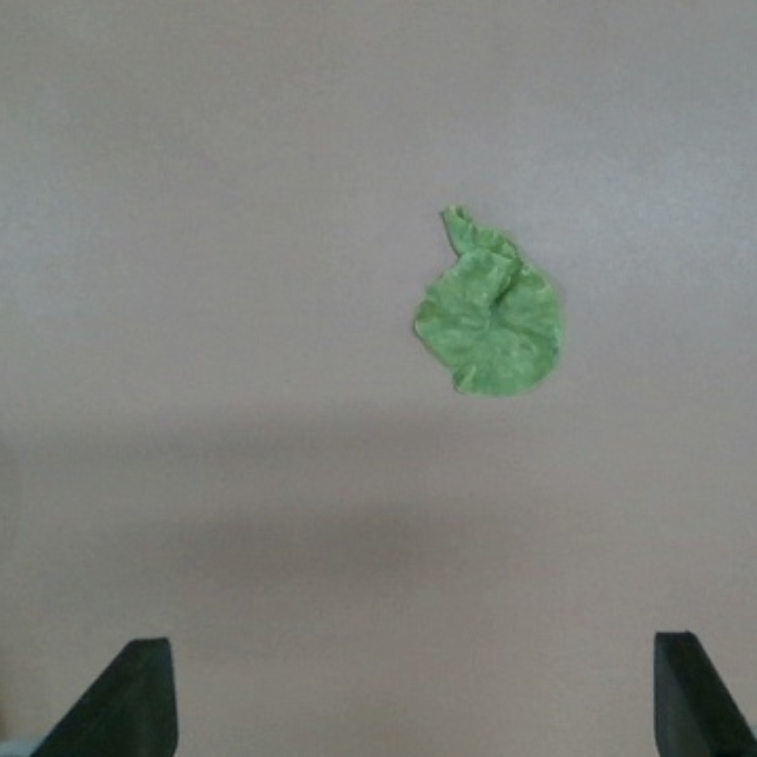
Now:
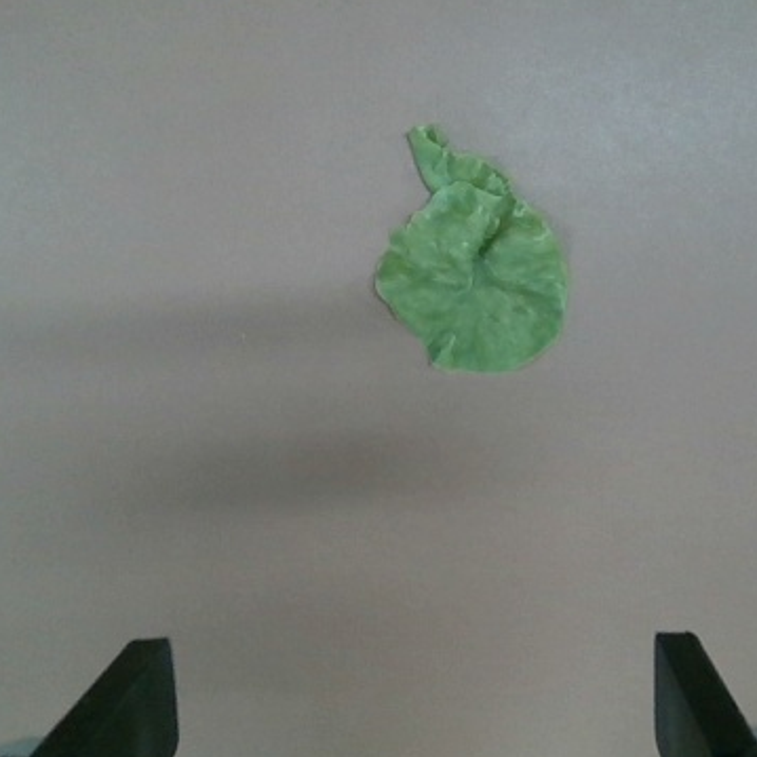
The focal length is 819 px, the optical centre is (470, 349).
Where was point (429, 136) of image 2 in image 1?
[458, 213]
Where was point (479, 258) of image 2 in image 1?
[495, 306]
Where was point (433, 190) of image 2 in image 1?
[460, 254]
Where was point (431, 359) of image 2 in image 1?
[456, 385]
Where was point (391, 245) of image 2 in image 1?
[427, 296]
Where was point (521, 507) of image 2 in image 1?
[525, 506]
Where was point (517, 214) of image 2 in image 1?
[524, 273]
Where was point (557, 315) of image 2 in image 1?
[555, 351]
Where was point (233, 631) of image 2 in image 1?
[288, 608]
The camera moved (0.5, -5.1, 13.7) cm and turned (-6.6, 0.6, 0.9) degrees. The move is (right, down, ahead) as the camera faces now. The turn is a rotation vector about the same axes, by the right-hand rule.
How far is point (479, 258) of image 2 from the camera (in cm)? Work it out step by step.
Match in image 1: (495, 306)
Lens distortion: small
Without the rotation = (495, 306) rotated by (6.6, -0.6, -0.9) degrees = (485, 210)
Parallax in y = 210 − 258 = -48 px
Pixels from centre = 210 − 349 = -139 px
Depth = (focal length × move down − pixels from centre × move ahead) ÷ parallax = (819 × (-5.1) − (-139) × 13.7) ÷ (-48) = (-4176.9 − (-1904.3)) ÷ (-48) = -2272.6 ÷ (-48) = 47.3 cm
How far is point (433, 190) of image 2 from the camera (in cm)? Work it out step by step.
Match in image 1: (460, 254)
Lens distortion: small
Without the rotation = (460, 254) rotated by (6.6, -0.6, -0.9) degrees = (449, 157)
Parallax in y = 157 − 190 = -33 px
Pixels from centre = 157 − 349 = -192 px
Depth = (focal length × move down − pixels from centre × move ahead) ÷ parallax = (819 × (-5.1) − (-192) × 13.7) ÷ (-33) = (-4176.9 − (-2630.4)) ÷ (-33) = -1546.5 ÷ (-33) = 46.9 cm
